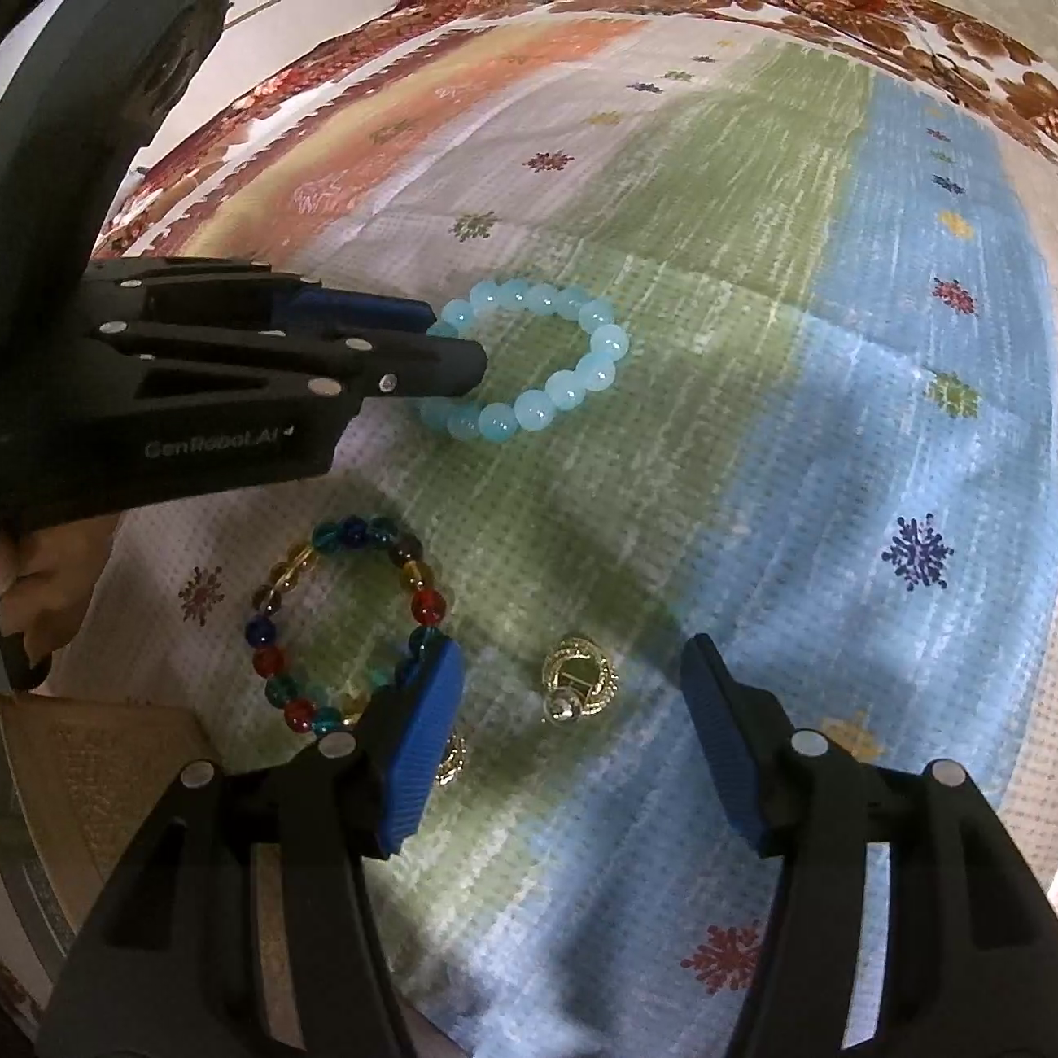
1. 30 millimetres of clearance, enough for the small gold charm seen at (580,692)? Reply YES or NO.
YES.
